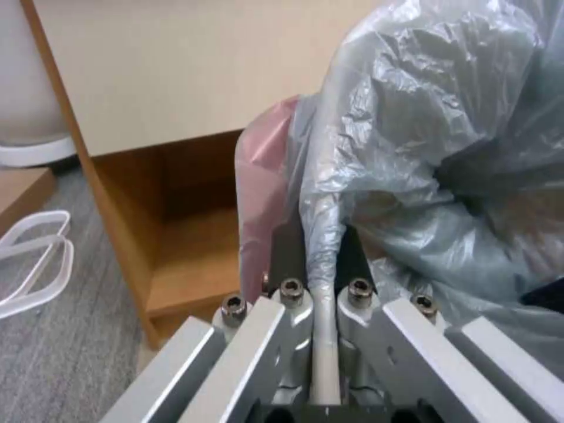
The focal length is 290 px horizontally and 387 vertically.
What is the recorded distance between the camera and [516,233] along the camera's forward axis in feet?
0.47

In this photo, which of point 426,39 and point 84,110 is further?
point 84,110

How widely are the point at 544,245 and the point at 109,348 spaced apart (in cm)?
58.1

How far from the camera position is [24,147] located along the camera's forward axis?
0.83 m

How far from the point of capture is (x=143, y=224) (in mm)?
491

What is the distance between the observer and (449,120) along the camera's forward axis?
11.6cm

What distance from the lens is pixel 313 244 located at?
0.344ft

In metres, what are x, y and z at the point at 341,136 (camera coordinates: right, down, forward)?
(0.022, -0.021, 0.106)

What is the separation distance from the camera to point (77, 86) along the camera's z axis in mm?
299

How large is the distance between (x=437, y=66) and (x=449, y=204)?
58 mm

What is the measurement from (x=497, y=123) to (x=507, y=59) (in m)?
0.02

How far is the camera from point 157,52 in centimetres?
29.9

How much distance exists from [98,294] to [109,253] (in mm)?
99

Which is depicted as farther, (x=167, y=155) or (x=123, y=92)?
(x=167, y=155)

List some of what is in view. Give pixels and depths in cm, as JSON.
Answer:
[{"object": "garbage bag", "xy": [423, 117], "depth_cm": 11.5}]

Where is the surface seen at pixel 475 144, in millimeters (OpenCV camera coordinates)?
(86, -22, 127)

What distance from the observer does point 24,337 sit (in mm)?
523

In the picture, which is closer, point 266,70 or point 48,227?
point 266,70
